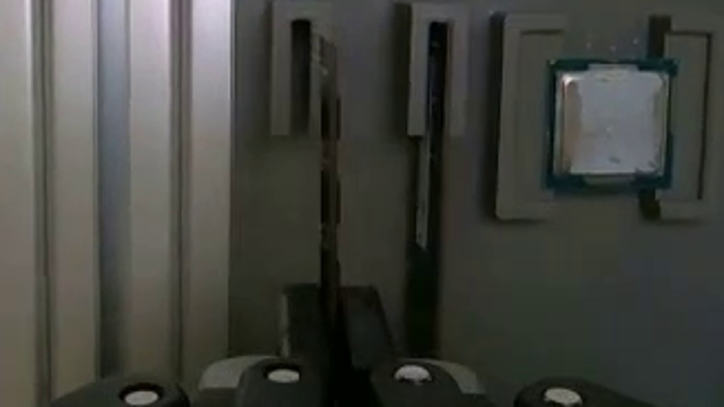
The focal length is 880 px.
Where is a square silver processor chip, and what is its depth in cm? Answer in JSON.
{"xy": [609, 107], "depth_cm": 23.9}
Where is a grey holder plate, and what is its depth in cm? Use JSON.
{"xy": [634, 297], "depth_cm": 25.6}
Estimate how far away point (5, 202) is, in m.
0.254
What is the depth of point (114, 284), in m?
0.258
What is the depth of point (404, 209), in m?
0.250
